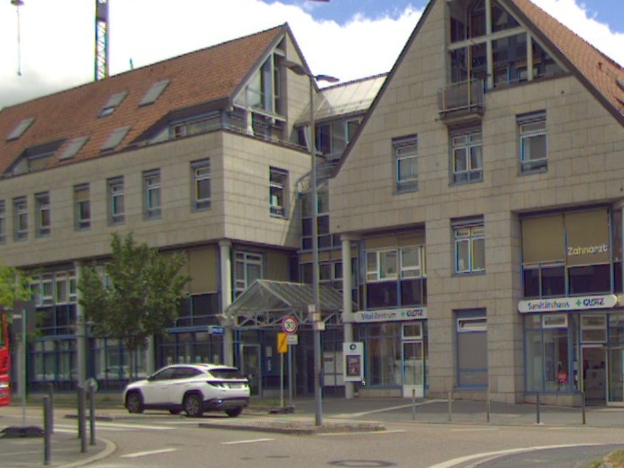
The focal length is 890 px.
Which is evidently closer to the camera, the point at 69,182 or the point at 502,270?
the point at 502,270

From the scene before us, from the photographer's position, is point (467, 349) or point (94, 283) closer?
point (467, 349)

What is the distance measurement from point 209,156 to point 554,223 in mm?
15180

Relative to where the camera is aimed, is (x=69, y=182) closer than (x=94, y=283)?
No

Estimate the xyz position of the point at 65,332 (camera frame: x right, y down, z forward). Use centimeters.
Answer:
(-1192, 483, 4675)

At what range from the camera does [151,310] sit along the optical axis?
120ft

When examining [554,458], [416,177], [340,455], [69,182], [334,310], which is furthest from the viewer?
[69,182]

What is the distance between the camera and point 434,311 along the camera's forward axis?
3392 centimetres

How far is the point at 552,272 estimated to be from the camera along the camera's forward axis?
104ft

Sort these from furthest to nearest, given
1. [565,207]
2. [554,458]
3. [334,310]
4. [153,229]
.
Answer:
1. [153,229]
2. [334,310]
3. [565,207]
4. [554,458]

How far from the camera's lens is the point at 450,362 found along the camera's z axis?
110ft

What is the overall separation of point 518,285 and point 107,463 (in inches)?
886

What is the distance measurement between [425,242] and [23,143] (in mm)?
27261

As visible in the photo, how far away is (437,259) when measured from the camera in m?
34.1

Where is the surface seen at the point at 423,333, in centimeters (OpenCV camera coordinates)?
(505, 435, 4053)

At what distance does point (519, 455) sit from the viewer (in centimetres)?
1375

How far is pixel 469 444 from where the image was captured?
632 inches

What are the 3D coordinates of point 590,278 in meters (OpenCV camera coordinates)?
(9.89, 1.42, 30.75)

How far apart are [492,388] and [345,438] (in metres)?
16.1

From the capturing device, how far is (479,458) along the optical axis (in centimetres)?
1329

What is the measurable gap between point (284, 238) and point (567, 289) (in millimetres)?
14602

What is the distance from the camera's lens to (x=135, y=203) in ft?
140

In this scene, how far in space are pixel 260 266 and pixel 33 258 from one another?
1341 centimetres
